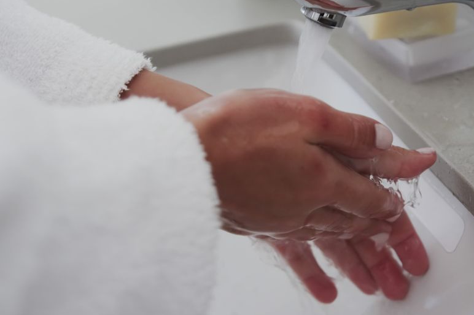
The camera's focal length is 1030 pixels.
Not the pixel distance, the real one: how far is the spot at (444, 219) from the yellow soap at (411, 22)?
Options: 98 mm | 149 mm | 43 mm | 65 mm
149 mm
Not the pixel distance, the real one: how far is the spot at (167, 212) from the clear plastic container at (427, 50)?
Options: 538 mm | 1020 mm | 1934 mm | 284 mm
284 mm
Not the pixel distance, the real one: how far is the spot at (398, 230) from the spot at (221, 135)?
Options: 75 mm | 740 mm | 161 mm | 345 mm
161 mm
Which one is closer to the lens, the spot at (221, 135) or the clear plastic container at (427, 50), in this image?
Options: the spot at (221, 135) | the clear plastic container at (427, 50)
the spot at (221, 135)
Does the spot at (167, 212) lie farther from the camera than the spot at (398, 230)?
Options: Yes | No
No
